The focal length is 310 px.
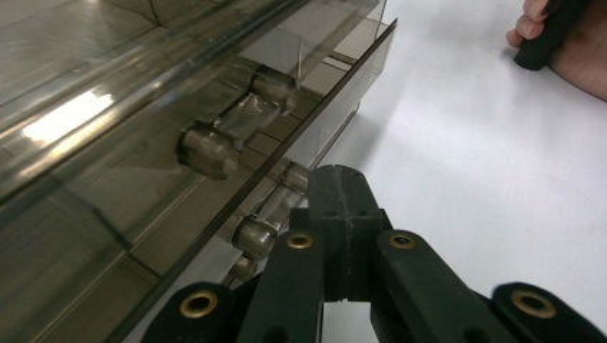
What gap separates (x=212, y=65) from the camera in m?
0.062

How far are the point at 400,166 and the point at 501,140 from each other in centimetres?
7.9

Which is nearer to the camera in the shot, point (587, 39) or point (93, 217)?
point (93, 217)

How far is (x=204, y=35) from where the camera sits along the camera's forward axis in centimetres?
6.2

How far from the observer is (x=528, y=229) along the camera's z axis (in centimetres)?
16.5

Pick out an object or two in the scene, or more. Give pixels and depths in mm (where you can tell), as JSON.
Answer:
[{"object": "drawer box", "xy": [145, 143], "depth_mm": 56}, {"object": "small clear drawer handle", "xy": [259, 233]}]

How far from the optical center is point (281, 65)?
0.089 meters

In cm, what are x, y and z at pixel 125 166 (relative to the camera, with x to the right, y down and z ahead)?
(-3.2, -0.1, 5.5)

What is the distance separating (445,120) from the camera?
212mm

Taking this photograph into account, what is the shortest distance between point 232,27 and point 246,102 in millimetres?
18

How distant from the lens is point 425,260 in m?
0.064

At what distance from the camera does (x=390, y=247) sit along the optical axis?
0.069 m

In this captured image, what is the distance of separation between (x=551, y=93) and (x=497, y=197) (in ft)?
0.435

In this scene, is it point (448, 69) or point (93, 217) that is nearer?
point (93, 217)

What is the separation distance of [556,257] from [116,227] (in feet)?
0.635

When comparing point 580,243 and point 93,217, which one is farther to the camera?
point 580,243

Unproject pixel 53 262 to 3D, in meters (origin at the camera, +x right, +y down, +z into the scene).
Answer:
(-0.042, 0.015, 0.051)

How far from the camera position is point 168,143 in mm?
62
